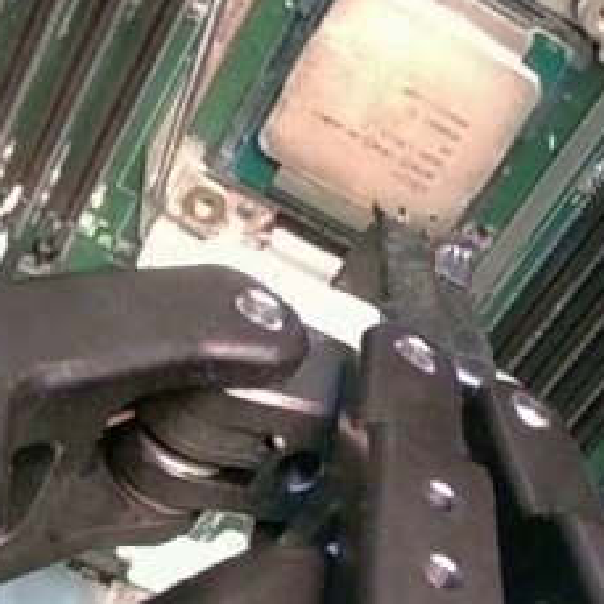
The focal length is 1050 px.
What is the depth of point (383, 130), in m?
0.196
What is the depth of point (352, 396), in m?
0.108
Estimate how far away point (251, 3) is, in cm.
19.2
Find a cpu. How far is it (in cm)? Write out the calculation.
Pixel: (396, 93)
Edges: (300, 52), (492, 173)
Span in the image = √((492 − 300)² + (173 − 52)²) = 227 px
Actual span ≈ 4.3 cm
Depth = focal length × actual span ÷ span in the image = 1050 × 4.3 ÷ 227 = 19.9 cm
